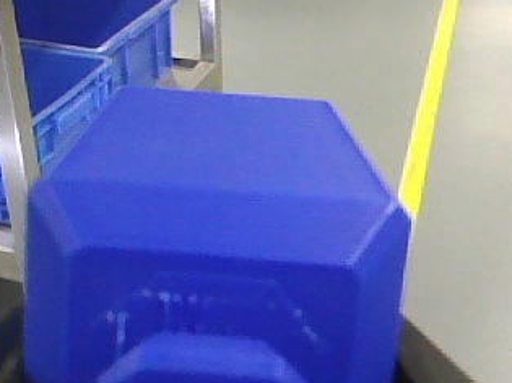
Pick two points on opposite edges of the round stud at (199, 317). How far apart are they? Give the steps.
Physical size: about 4.5 cm
Edges: (26, 304), (399, 334)
Apparent size = sqrt((399 - 26)^2 + (334 - 304)^2) = 374 px
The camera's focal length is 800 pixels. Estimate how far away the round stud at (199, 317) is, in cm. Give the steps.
Distance from the camera = focal length * physical size / apparent size = 800 * 4.5 / 374 = 9.6 cm
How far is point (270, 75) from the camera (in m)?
2.637
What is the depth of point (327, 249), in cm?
9.0
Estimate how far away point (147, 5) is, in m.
1.644
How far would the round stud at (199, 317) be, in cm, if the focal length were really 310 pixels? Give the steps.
Distance from the camera = focal length * physical size / apparent size = 310 * 4.5 / 374 = 3.7 cm
